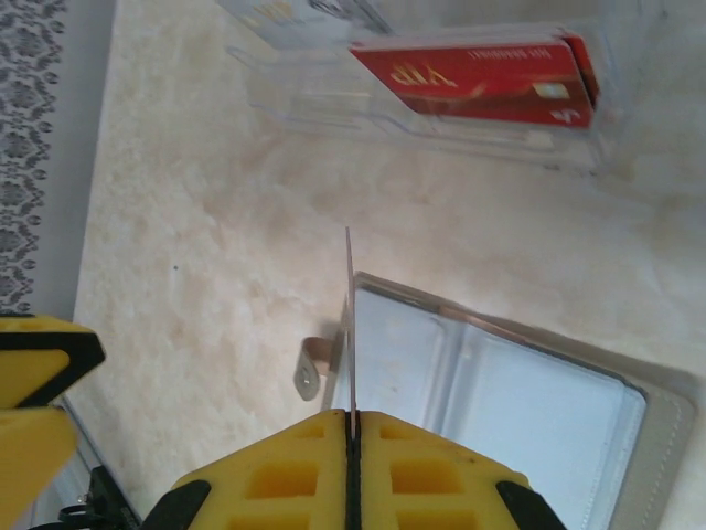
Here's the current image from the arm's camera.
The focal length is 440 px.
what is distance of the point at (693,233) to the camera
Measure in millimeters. Around 144 mm.
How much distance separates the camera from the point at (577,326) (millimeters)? 166 mm from the camera.
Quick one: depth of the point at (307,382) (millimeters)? Around 231 mm.
